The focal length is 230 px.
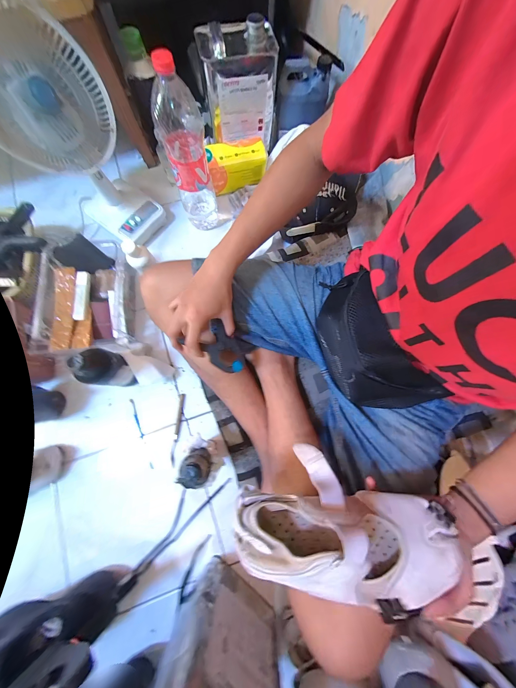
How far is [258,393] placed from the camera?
0.47 meters

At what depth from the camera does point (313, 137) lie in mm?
332

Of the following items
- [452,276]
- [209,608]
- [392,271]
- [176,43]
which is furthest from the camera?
[176,43]

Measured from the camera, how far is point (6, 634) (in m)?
0.37

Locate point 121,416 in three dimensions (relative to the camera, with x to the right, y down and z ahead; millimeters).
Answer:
(-320, 171, 538)

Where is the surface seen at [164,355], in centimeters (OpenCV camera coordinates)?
(-23.3, 2.9, 57.1)

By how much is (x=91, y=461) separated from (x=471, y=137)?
745 mm

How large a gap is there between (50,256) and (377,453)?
772 millimetres

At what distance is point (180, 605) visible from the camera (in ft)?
1.44

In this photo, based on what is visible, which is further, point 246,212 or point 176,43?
point 176,43

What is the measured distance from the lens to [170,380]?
546 millimetres

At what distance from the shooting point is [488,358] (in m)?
0.20

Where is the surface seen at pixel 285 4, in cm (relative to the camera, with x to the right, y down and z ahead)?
(7.1, -86.9, 58.6)

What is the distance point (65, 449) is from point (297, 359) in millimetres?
555

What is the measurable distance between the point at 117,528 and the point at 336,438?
0.49m

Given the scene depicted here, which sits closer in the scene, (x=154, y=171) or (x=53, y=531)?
(x=53, y=531)

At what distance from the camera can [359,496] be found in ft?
0.97

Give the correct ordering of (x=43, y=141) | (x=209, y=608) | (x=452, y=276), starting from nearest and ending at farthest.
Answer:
(x=452, y=276) < (x=209, y=608) < (x=43, y=141)

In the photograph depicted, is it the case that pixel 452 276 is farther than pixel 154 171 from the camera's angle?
No

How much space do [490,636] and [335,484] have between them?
0.41 metres

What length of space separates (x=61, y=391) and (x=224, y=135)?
0.75 meters

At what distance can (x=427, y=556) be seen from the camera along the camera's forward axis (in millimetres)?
244

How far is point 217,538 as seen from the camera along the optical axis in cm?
47.5
